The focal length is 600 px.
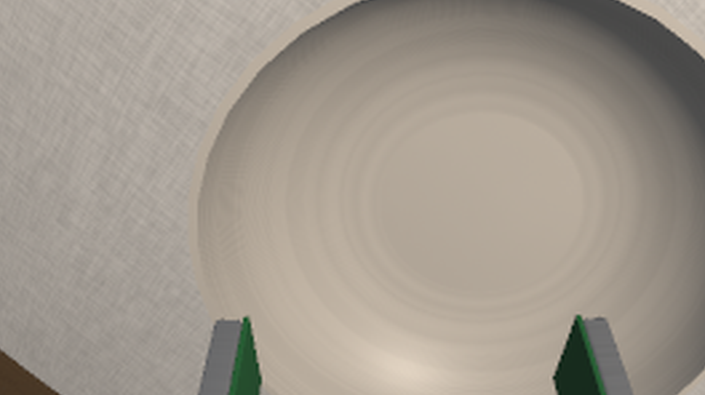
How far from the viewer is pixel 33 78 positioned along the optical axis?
0.208 meters

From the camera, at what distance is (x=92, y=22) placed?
0.634 feet

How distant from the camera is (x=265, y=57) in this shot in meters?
0.142

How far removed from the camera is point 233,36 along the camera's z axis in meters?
0.188

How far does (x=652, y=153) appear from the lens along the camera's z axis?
17.1 centimetres

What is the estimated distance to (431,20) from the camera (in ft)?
0.514

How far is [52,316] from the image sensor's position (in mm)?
269

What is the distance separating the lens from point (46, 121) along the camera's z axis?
0.216 meters

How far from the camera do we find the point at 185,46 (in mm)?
193

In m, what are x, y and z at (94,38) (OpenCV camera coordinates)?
(-0.092, -0.056, 0.196)
